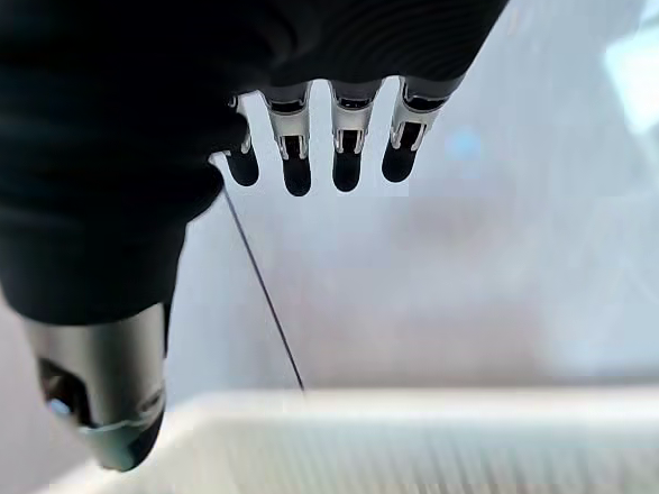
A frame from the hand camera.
Is the spot at [653, 45] at less than 30 cm from the camera?
A. Yes B. No
Answer: B.
distance from camera to the spot at [653, 313]?
A. 37.7 cm B. 63.6 cm
Answer: A.
hey which is further back, the spot at [108, 292] or the spot at [477, 63]
A. the spot at [108, 292] B. the spot at [477, 63]
Answer: B.
Camera-to-spot at [622, 483] range?
A. 18.7 cm B. 10.9 cm C. 6.4 cm D. 3.7 cm
Answer: A.
Can you tell how far the spot at [476, 311] is from the camera?
A. 27.9 cm B. 46.8 cm
Answer: B.
Tell me the distance from the camera to the spot at [122, 357].
A. 7.4 cm B. 3.7 cm C. 14.6 cm D. 1.9 cm
Answer: A.
Checking: how far is the spot at [476, 311] from the spot at [108, 292]?
A. 47.6 cm B. 79.0 cm
Answer: A.
